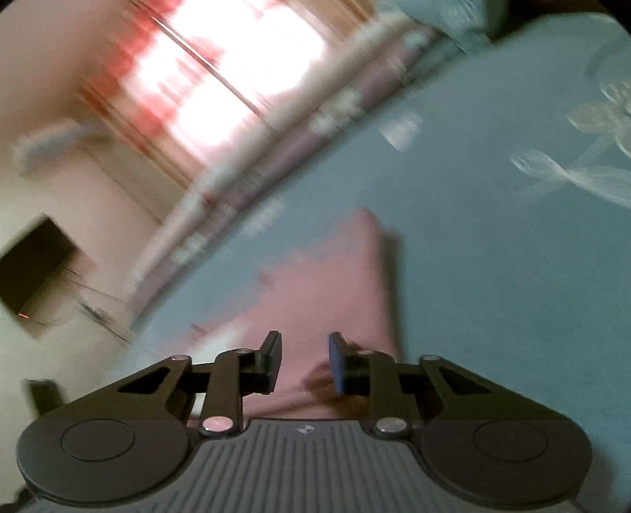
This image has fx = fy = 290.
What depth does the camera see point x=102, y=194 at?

The camera is 2.00 m from point x=102, y=194.

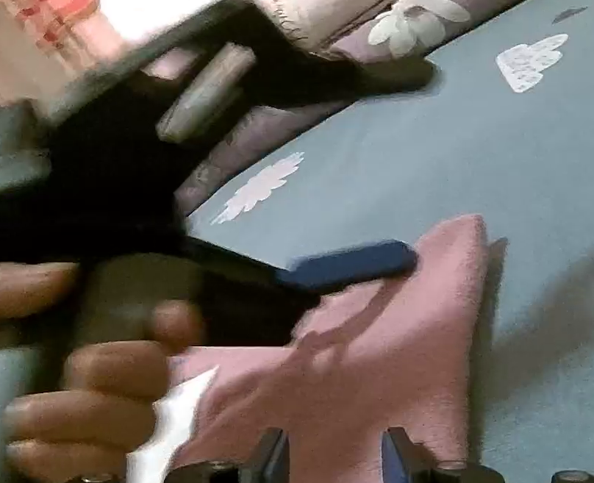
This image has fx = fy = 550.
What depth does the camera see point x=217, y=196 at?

The camera is 0.89 m from point x=217, y=196.

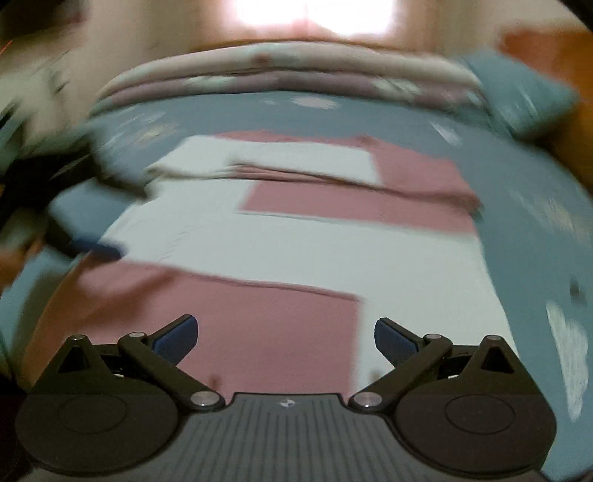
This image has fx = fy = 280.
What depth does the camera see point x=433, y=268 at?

The camera is 0.24 m from point x=433, y=268.

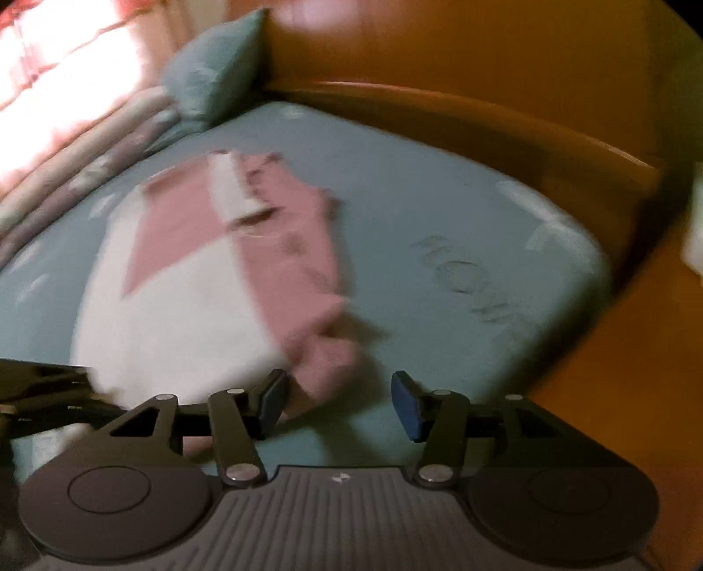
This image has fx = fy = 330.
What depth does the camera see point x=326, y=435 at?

The camera is 0.15 m from point x=326, y=435.

